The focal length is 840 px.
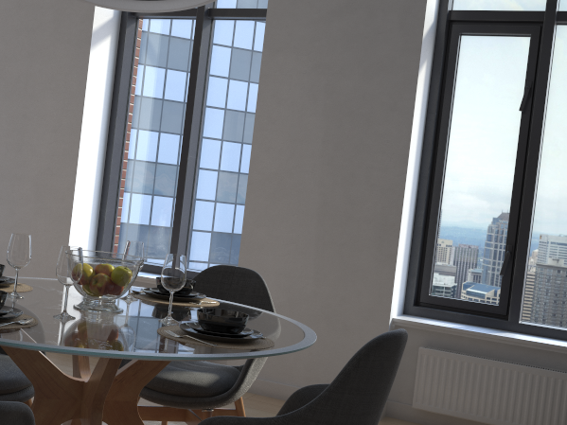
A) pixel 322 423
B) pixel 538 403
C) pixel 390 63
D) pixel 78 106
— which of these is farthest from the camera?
pixel 78 106

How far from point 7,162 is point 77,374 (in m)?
3.47

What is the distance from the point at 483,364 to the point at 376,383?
2.74 metres

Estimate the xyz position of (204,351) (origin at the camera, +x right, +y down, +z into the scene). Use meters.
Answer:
(-0.22, 0.38, 2.29)

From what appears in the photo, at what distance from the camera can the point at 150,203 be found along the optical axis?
6.09 meters

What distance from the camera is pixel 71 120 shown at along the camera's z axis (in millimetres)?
5804

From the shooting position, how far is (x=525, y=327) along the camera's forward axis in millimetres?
5033

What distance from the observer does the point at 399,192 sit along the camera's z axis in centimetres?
497

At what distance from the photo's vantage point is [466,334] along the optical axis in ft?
16.0

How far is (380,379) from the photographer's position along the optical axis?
7.43ft

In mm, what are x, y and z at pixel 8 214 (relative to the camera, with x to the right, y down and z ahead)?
(-2003, 14, 5978)

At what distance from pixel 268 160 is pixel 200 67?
104cm

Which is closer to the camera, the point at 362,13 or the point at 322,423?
the point at 322,423

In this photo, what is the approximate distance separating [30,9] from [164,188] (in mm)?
1617

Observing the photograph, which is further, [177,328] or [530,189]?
[530,189]

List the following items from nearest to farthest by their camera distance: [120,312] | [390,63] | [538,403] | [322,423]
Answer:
1. [322,423]
2. [120,312]
3. [538,403]
4. [390,63]

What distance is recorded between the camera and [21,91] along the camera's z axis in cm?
597

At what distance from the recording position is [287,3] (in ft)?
17.2

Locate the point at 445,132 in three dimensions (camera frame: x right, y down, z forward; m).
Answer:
(1.00, -0.49, 5.31)

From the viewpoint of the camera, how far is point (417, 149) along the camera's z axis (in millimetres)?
5157

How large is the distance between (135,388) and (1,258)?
348cm

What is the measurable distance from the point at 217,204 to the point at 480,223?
1.79 meters

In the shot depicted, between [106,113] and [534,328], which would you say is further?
[106,113]
